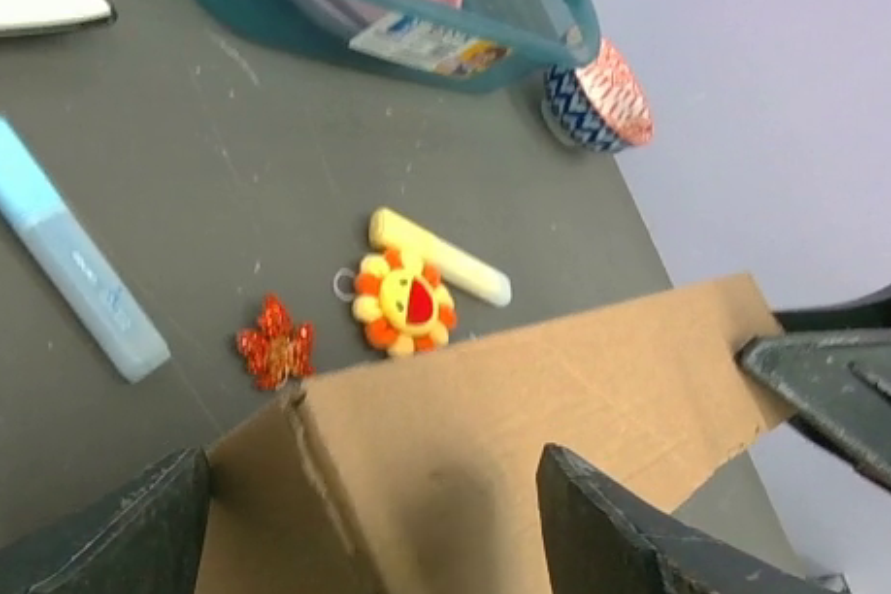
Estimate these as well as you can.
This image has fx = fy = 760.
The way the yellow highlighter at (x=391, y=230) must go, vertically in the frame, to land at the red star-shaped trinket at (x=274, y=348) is down.
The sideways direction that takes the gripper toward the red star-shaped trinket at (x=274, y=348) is left.
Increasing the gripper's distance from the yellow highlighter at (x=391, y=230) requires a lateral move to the left.
